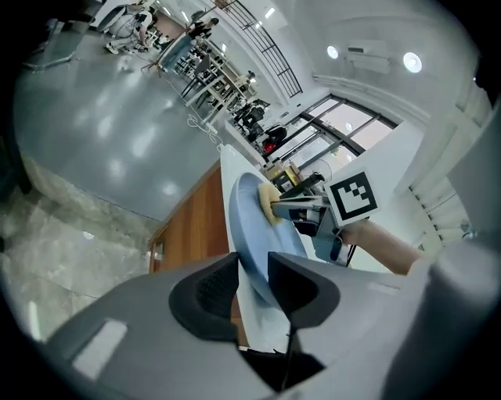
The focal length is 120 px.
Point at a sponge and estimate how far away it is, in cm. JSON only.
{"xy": [268, 194], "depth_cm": 24.5}
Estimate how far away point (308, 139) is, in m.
3.698
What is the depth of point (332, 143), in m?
3.136
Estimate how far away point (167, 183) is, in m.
0.692
